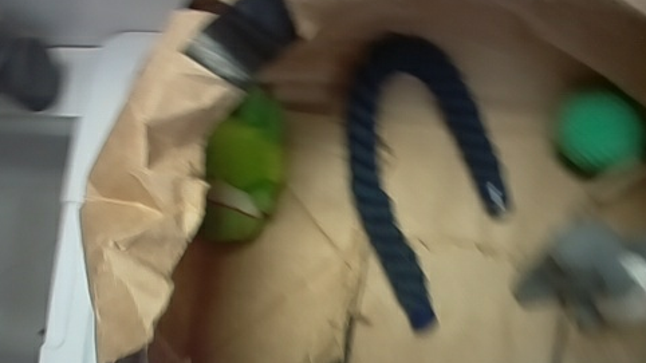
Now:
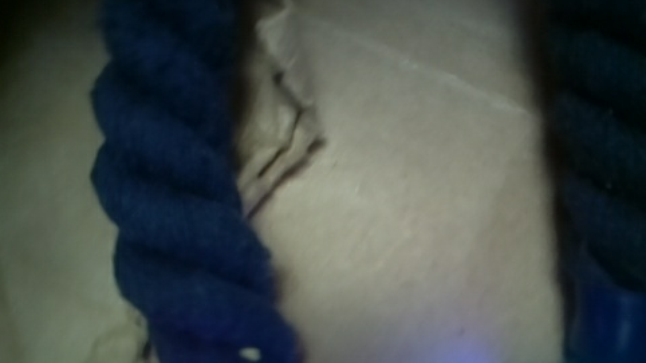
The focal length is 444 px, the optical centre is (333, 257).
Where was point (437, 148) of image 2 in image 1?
[427, 150]
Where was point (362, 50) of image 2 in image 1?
[398, 130]
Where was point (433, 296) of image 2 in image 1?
[439, 188]
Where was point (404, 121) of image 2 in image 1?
[415, 146]
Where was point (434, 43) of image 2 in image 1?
[416, 121]
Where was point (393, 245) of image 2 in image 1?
[424, 179]
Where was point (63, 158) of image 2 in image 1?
[325, 186]
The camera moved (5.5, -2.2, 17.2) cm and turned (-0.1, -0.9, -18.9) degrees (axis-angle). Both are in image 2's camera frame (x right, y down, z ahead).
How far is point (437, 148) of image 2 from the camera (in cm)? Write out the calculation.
In image 1: (427, 150)
Lens distortion: small
With the camera's turn undone = (427, 150) rotated by (0.1, 0.9, 18.9) degrees = (464, 186)
Disparity in y = 186 - 148 = 38 px
Pixels from centre = 186 - 257 = -71 px
Depth = (focal length * move down - pixels from centre * move ahead) / disparity = (444 * (-2.2) - (-71) * 17.2) / 38 = (-976.8 - (-1221.2)) / 38 = 244.4 / 38 = 6.4 cm
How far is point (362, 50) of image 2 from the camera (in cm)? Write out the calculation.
In image 1: (398, 130)
Lens distortion: small
With the camera's turn undone = (398, 130) rotated by (0.1, 0.9, 18.9) degrees = (443, 158)
Disparity in y = 158 - 50 = 108 px
Pixels from centre = 158 - 257 = -99 px
Depth = (focal length * move down - pixels from centre * move ahead) / disparity = (444 * (-2.2) - (-99) * 17.2) / 108 = (-976.8 - (-1702.8)) / 108 = 726 / 108 = 6.7 cm
